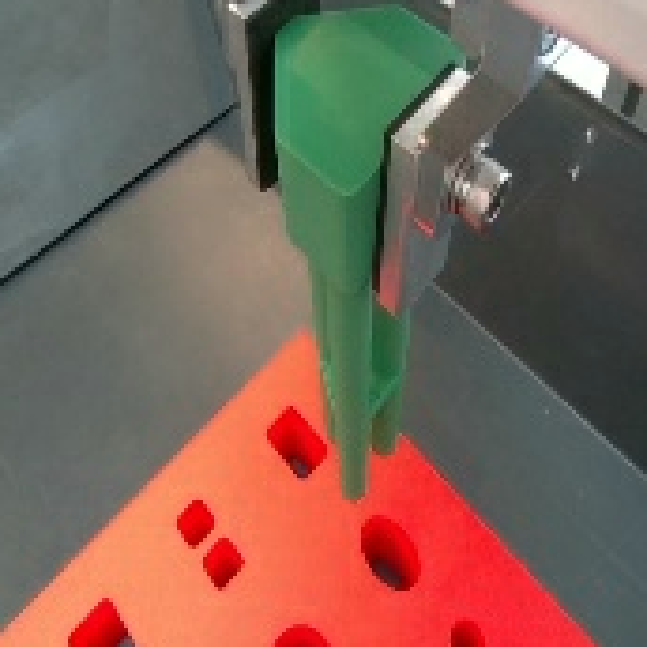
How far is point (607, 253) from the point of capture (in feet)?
1.161

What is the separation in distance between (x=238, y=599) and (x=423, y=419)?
17.3 centimetres

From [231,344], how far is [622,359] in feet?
0.903

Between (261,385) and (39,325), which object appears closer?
(261,385)

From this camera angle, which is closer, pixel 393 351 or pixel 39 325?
pixel 393 351

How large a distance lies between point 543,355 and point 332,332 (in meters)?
0.319

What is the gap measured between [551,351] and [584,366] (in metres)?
0.025

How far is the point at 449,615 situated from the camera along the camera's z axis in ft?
1.027

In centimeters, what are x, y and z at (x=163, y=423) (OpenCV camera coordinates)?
(-11.6, 5.5, 42.4)

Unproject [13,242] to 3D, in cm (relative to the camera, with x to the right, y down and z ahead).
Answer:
(-26.1, -5.1, 48.6)

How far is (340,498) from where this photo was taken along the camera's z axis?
344 millimetres

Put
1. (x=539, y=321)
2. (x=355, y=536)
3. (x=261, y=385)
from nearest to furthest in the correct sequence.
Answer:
1. (x=355, y=536)
2. (x=261, y=385)
3. (x=539, y=321)

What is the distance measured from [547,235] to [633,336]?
70mm

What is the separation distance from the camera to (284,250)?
0.503 m

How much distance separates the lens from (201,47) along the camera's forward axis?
0.564 meters

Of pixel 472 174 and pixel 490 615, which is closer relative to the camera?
pixel 472 174

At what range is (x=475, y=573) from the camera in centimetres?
32.4

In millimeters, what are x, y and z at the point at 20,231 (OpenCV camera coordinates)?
(-256, -59, 489)

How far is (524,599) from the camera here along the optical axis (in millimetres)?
317

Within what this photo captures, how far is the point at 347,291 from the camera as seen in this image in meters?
0.137

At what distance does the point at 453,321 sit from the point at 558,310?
0.291 ft

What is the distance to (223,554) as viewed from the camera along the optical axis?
0.341 m

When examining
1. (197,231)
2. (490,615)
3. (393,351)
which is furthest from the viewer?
(197,231)
